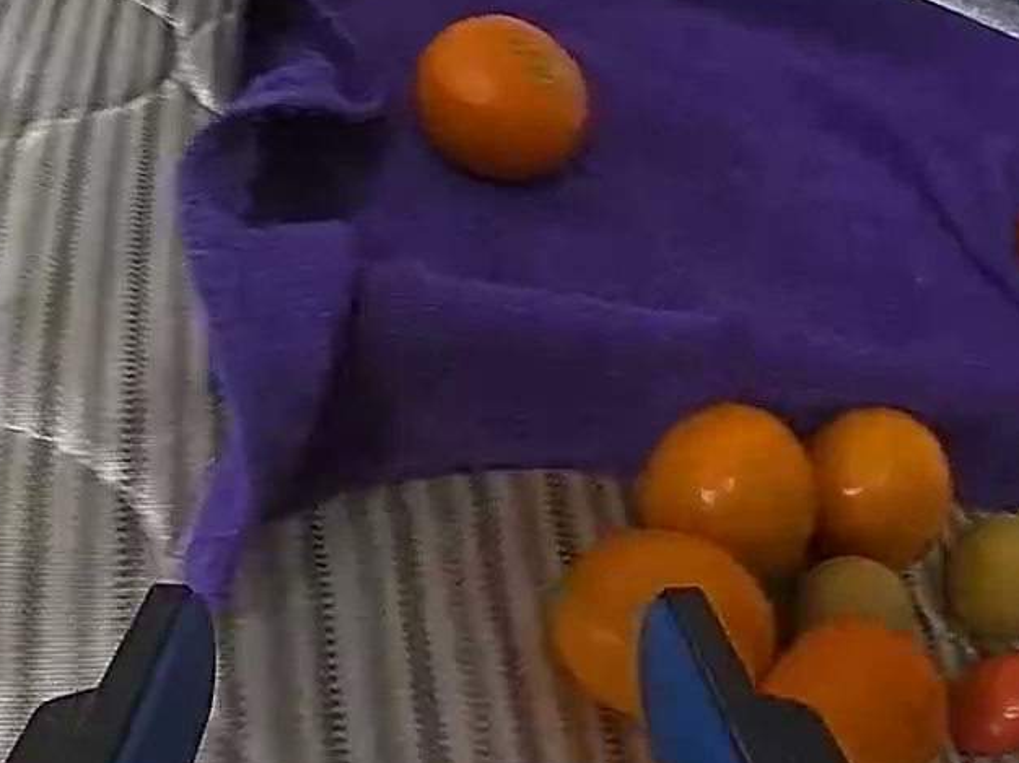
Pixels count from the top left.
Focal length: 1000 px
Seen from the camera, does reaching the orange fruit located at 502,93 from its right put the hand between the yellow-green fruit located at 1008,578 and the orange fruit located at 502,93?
yes

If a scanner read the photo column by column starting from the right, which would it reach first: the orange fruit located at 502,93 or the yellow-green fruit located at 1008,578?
the yellow-green fruit

